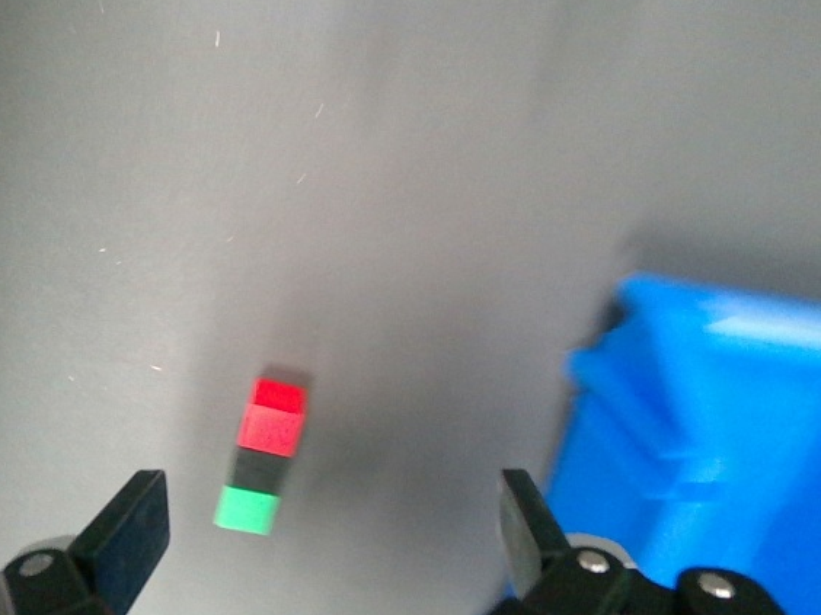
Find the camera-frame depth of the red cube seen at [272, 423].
37.3 cm
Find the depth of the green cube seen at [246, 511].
39.0 cm
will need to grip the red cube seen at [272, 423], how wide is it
3.8 cm
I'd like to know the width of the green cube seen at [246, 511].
4.0 cm
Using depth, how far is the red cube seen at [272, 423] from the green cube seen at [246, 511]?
7.0 cm
